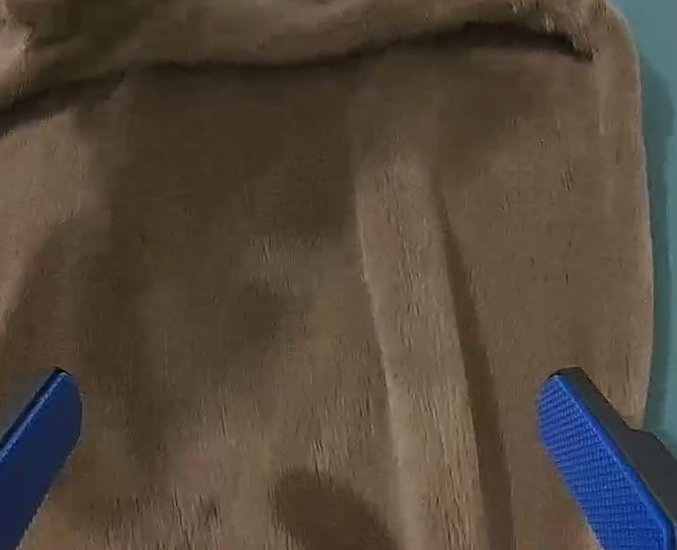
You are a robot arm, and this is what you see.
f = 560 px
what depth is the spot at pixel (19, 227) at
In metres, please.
About 0.206 m
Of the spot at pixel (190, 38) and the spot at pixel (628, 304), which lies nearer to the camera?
The spot at pixel (628, 304)
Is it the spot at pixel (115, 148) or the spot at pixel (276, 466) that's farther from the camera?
The spot at pixel (115, 148)
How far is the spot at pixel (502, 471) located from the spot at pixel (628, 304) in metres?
About 0.062 m
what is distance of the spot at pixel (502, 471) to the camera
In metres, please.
About 0.139 m
